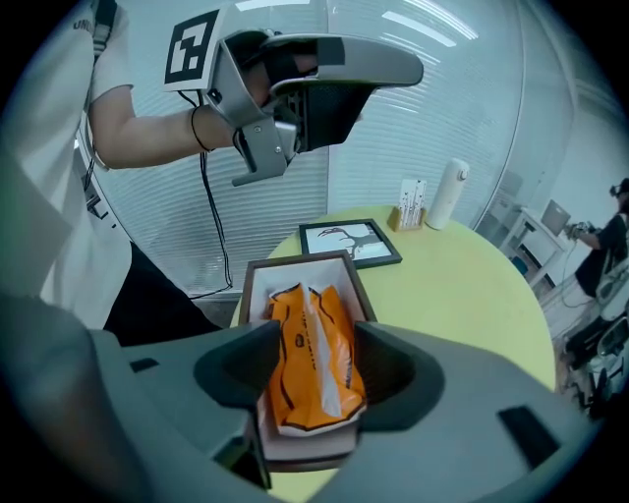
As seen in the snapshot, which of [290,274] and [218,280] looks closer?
[290,274]

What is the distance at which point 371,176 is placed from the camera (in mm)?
473

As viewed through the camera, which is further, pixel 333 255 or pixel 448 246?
pixel 448 246

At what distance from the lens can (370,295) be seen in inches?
8.99

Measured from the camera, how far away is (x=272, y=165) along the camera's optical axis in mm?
105

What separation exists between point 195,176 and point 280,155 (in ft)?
1.718

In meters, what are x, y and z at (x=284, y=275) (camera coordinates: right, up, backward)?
(-0.035, -0.031, -0.171)

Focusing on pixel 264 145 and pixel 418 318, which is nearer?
pixel 264 145

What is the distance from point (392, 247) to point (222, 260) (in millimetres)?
754

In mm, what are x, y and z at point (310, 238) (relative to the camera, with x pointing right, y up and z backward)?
(-10, 24, -326)

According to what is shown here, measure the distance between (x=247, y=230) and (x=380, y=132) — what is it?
1.966ft

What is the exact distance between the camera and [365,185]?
495 mm

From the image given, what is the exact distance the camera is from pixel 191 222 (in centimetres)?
51.4

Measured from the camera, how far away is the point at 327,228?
351 millimetres

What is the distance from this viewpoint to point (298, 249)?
311 mm

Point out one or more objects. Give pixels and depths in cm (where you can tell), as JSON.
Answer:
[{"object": "open dark-framed box", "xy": [295, 263], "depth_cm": 16.8}, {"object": "orange tissue pack", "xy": [310, 354]}]

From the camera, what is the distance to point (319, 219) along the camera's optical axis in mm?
389

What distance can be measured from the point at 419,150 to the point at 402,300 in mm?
527
